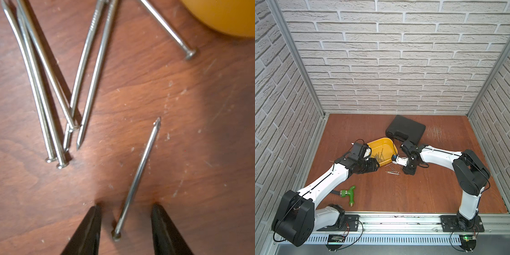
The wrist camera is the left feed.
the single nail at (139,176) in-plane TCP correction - 0.6 cm right, then 2.5 cm up
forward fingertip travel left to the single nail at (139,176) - 0.5 cm
